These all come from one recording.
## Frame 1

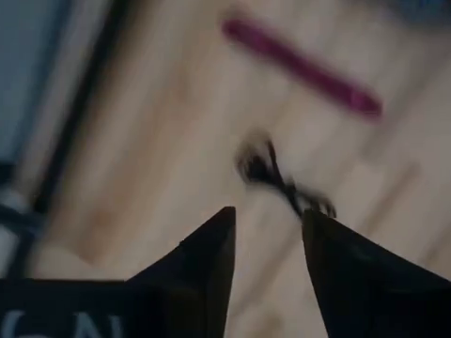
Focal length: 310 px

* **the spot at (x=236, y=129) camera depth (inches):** 12
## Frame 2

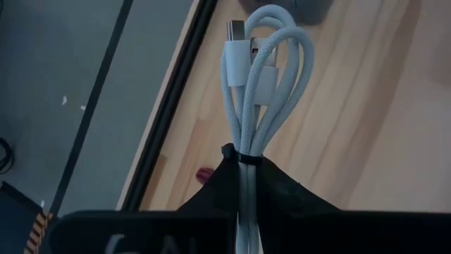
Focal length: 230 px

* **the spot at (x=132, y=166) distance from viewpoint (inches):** 15
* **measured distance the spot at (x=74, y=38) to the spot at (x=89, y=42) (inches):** 6
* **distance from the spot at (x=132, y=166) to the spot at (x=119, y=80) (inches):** 50
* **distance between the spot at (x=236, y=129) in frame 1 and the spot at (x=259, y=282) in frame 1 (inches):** 7
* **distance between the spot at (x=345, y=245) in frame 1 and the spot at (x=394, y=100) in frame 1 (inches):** 10
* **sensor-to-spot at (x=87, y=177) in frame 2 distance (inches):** 58
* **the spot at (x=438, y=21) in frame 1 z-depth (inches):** 10
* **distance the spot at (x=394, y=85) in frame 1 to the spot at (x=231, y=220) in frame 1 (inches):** 10
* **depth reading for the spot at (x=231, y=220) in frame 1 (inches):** 4
